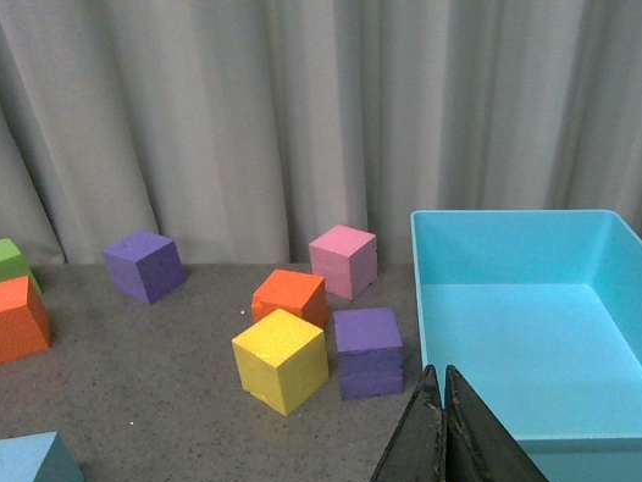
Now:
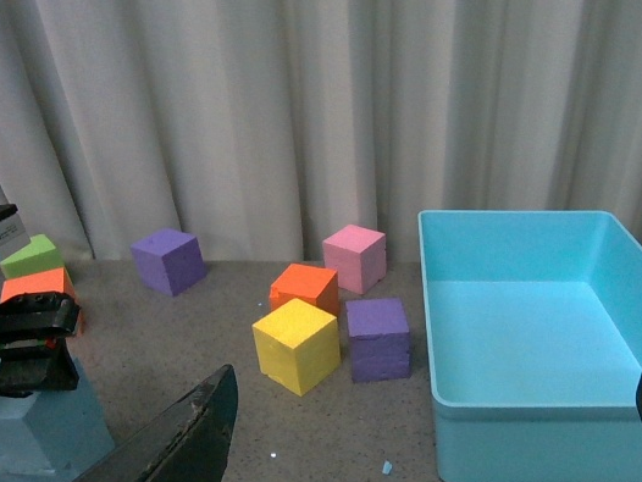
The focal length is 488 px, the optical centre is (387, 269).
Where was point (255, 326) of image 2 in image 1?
[235, 341]
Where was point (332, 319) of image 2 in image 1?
[319, 332]
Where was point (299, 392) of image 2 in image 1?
[284, 411]
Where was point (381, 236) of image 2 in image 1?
[371, 237]
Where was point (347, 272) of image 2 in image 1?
[335, 277]
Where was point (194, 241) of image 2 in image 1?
[172, 244]
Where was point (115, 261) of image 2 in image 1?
[88, 265]
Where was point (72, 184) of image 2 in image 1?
[39, 185]
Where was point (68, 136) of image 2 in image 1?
[33, 132]
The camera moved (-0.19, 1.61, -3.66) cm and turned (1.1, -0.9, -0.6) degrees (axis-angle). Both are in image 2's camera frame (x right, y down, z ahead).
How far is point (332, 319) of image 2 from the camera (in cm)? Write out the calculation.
In image 1: (319, 332)
Lens distortion: small
Corrected for the turn = (319, 332) rotated by (-1.1, 0.9, 0.6) degrees = (326, 341)
Disparity in y = 341 - 319 = 22 px
Pixels from centre = 341 - 269 = 72 px
Depth = (focal length * move down - pixels from centre * move ahead) / disparity = (488 * 1.61 - 72 * (-3.66)) / 22 = (785.68 - (-263.52)) / 22 = 1049.2 / 22 = 47.7 cm
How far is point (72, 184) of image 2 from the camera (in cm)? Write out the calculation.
In image 1: (39, 185)
Lens distortion: small
Corrected for the turn = (39, 185) rotated by (-1.1, 0.9, 0.6) degrees = (52, 192)
Disparity in x = 52 - 72 = -20 px
Pixels from centre = 52 - 387 = -335 px
Depth = (focal length * move right - pixels from centre * move ahead) / disparity = (488 * (-0.19) - (-335) * (-3.66)) / (-20) = (-92.72 - 1226.1) / (-20) = -1318.82 / (-20) = 65.9 cm
